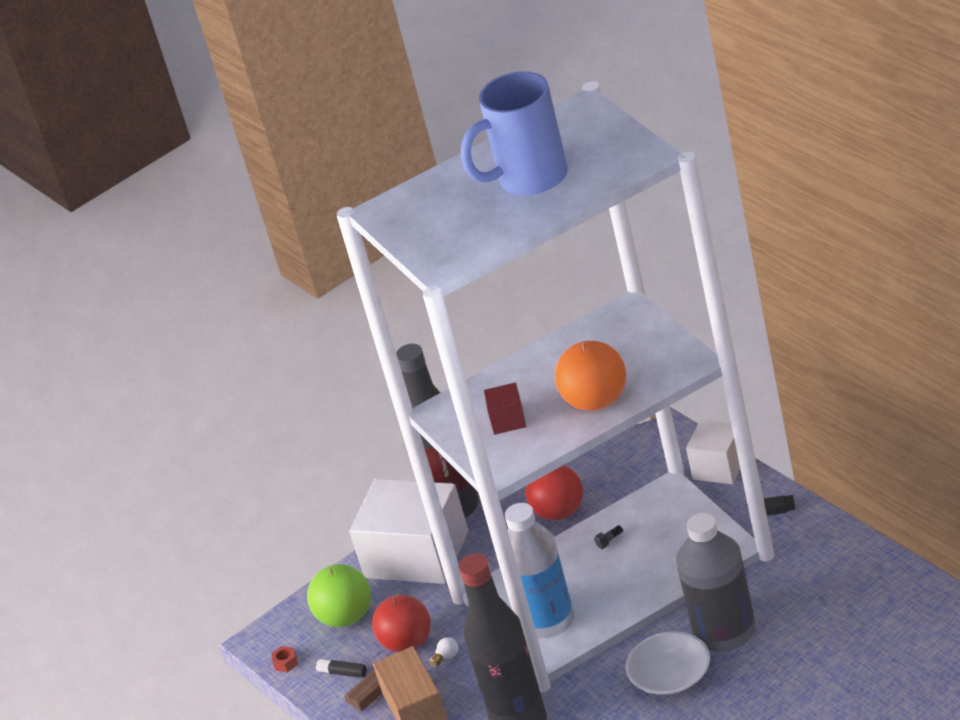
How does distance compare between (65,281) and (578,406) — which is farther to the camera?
(65,281)

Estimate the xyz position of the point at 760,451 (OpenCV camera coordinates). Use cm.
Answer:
(43.8, 14.3, 438.8)

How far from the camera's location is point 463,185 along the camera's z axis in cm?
279.0

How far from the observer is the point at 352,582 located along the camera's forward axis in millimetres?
3100

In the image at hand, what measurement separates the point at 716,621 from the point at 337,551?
1.536 m

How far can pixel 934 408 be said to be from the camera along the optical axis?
3.337 metres

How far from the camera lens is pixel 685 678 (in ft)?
9.699

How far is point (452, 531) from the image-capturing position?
3.166 meters

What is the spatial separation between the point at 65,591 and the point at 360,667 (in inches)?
59.61

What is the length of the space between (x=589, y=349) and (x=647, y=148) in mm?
225

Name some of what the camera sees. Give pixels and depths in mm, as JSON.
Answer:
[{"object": "box", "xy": [404, 532], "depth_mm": 3121}, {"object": "cube", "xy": [713, 453], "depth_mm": 3159}]

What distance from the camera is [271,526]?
14.746 feet

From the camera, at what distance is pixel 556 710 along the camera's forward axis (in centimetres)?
296.5

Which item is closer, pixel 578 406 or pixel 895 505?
pixel 578 406

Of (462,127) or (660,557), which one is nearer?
(660,557)

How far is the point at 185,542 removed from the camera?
450.9 centimetres

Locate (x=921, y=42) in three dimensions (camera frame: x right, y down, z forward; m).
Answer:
(0.465, -0.334, 2.959)

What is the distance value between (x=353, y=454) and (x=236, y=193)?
846 millimetres
